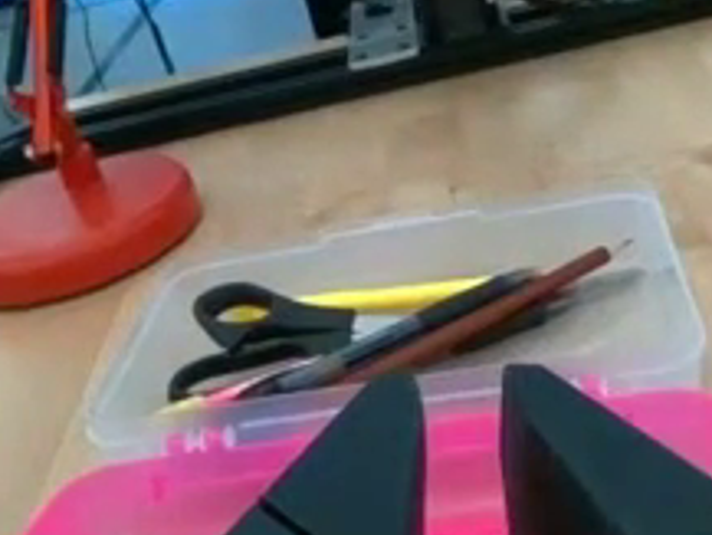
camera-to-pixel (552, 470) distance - 3.3 inches
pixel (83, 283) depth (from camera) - 22.8 inches
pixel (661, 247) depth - 16.9 inches
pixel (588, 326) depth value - 16.5 inches
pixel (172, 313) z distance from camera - 20.1 inches
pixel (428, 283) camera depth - 18.3 inches
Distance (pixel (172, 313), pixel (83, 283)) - 3.6 inches
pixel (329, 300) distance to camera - 18.4 inches
